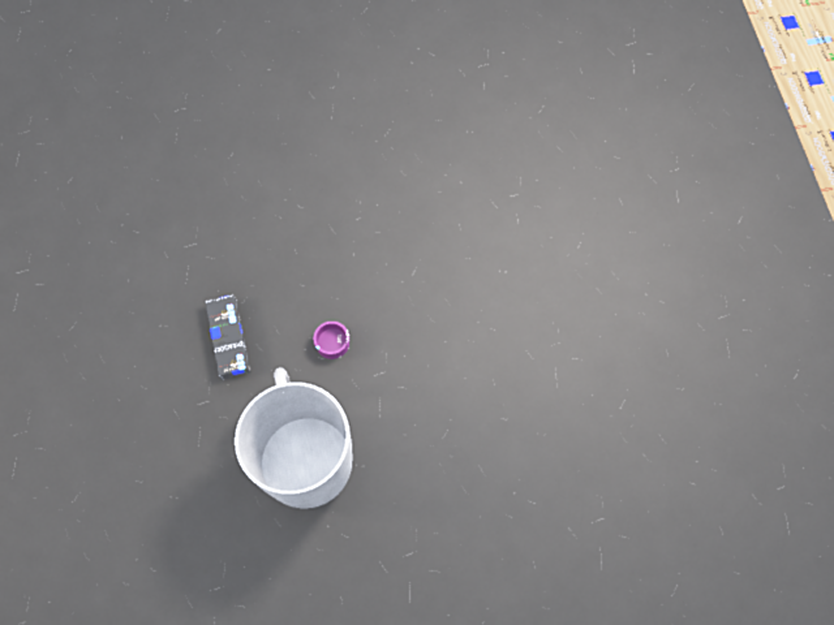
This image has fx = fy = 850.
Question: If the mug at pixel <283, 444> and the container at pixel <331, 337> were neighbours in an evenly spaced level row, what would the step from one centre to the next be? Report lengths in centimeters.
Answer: 12.3cm

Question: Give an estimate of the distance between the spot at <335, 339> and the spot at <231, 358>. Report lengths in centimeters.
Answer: 10.4cm

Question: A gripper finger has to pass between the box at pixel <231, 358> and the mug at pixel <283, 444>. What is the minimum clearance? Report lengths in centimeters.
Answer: 4.8cm

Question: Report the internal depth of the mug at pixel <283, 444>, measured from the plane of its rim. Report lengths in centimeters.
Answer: 9.2cm

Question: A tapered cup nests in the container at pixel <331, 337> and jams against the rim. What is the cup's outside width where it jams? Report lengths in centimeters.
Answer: 3.0cm

